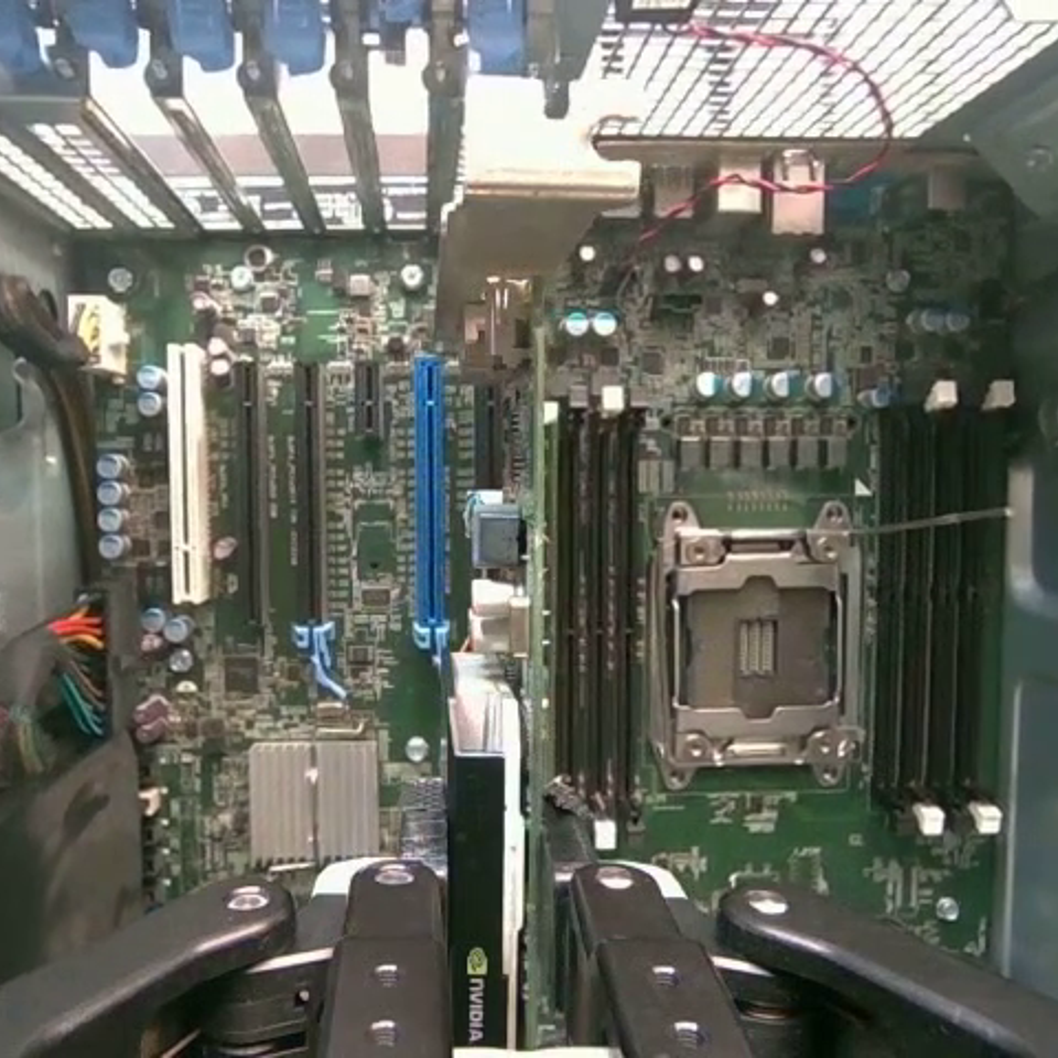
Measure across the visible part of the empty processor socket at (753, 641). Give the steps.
Real span ≈ 8.5 cm
Edges: (752, 529), (755, 767)
Apparent span = √((755 − 752)² + (767 − 529)²) = 238 px
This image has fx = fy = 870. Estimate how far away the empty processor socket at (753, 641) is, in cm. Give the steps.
Distance from the camera = focal length × real span ÷ apparent span = 870 × 8.5 ÷ 238 = 31.1 cm
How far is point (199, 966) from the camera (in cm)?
8.8
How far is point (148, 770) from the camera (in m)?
0.302
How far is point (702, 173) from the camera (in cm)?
28.5
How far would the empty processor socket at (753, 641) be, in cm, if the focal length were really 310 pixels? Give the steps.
Distance from the camera = focal length × real span ÷ apparent span = 310 × 8.5 ÷ 238 = 11.1 cm
